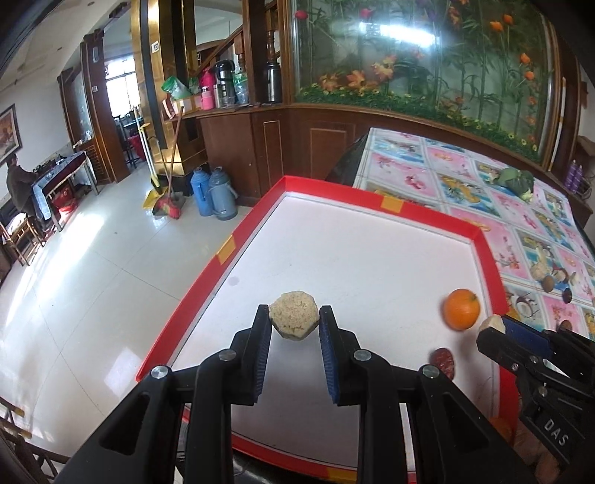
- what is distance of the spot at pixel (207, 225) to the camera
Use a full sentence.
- The distance from the camera to the spot at pixel (207, 225) is 1.554 meters.
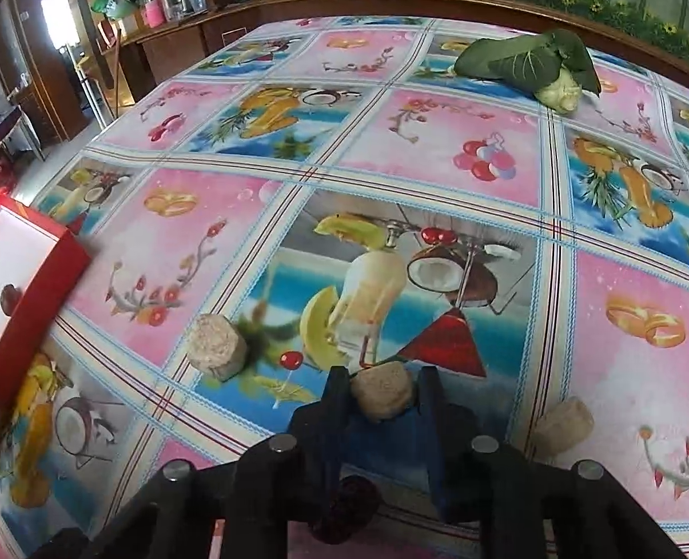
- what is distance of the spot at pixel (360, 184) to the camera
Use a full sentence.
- The distance from the camera to the spot at pixel (360, 184) is 0.196 meters.
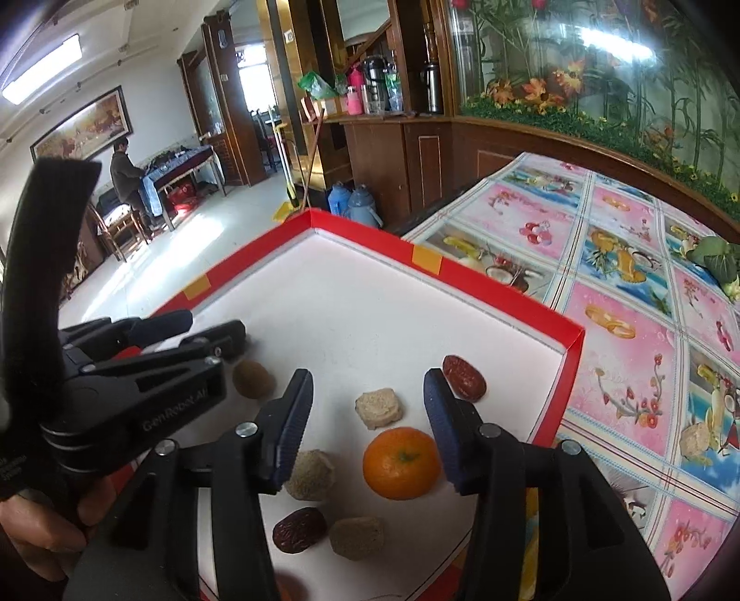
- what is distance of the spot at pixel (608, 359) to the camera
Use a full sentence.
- The distance from the camera to the spot at pixel (608, 359) is 0.148 meters.
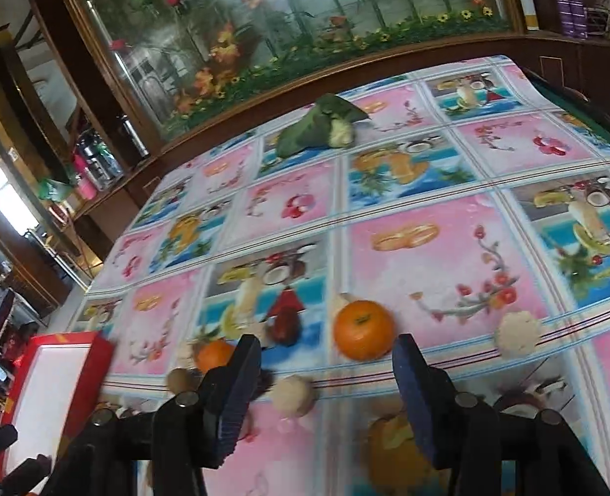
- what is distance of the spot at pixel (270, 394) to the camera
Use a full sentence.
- The distance from the camera to the spot at pixel (270, 394) is 0.177 meters.
